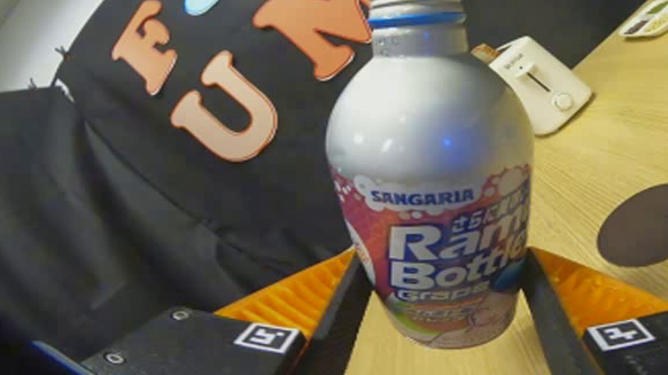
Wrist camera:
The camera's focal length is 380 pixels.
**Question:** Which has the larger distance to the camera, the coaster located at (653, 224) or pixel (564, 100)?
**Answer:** pixel (564, 100)

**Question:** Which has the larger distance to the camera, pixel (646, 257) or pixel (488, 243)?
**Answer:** pixel (646, 257)

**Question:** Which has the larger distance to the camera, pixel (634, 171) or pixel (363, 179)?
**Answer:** pixel (634, 171)

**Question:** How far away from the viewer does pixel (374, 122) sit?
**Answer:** 8.9 centimeters

